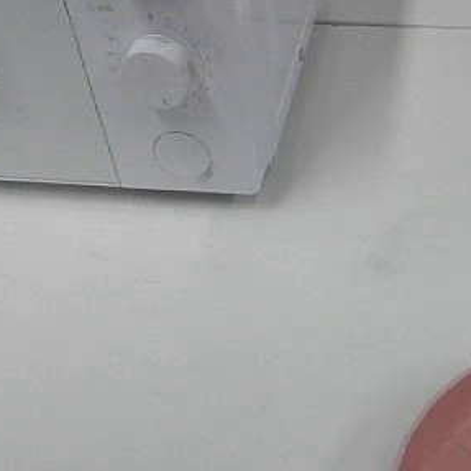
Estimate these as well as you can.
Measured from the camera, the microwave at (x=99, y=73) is 18.7 inches away.
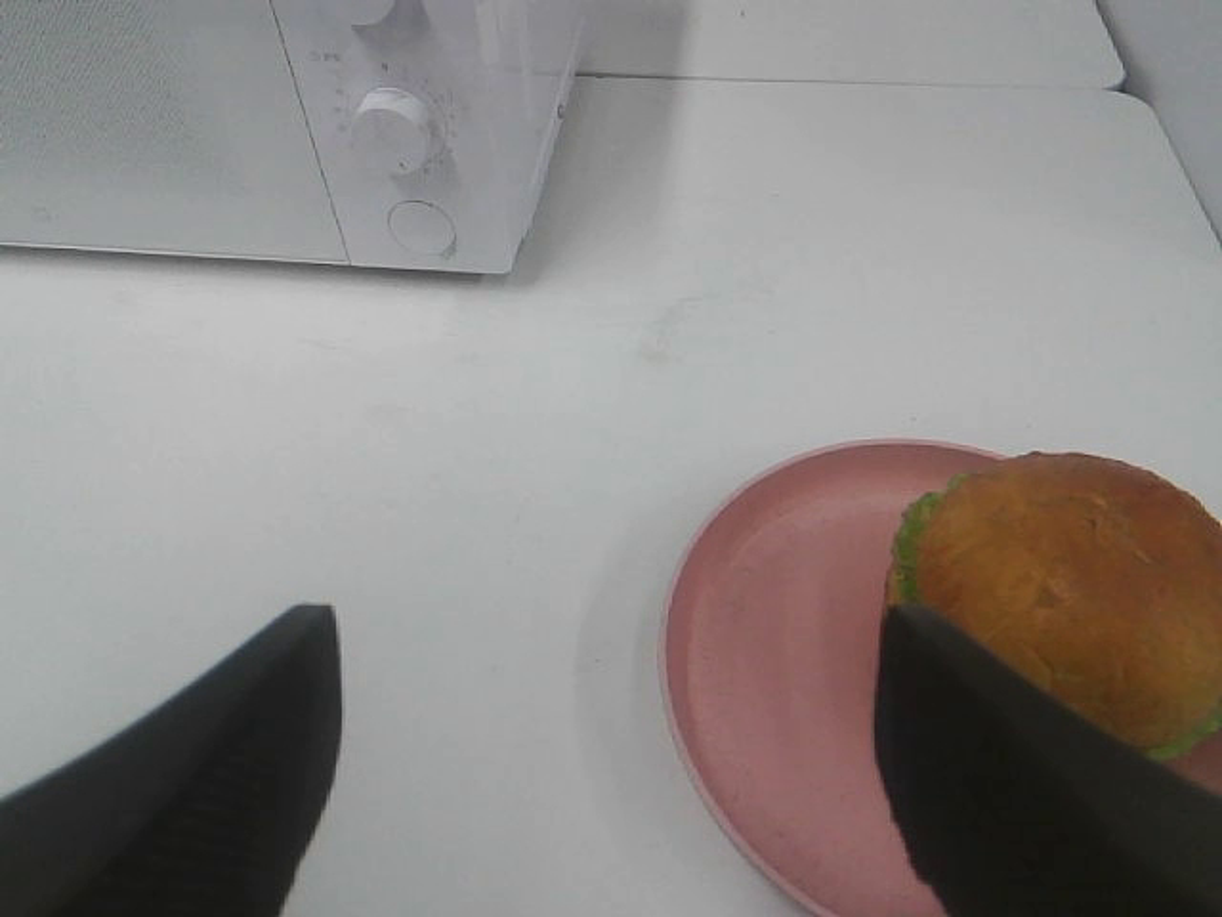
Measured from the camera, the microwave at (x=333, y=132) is 18.7 inches away.
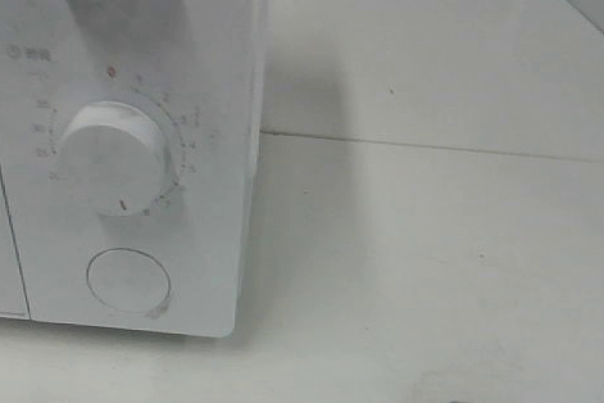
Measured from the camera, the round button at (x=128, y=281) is 10.8 inches away.
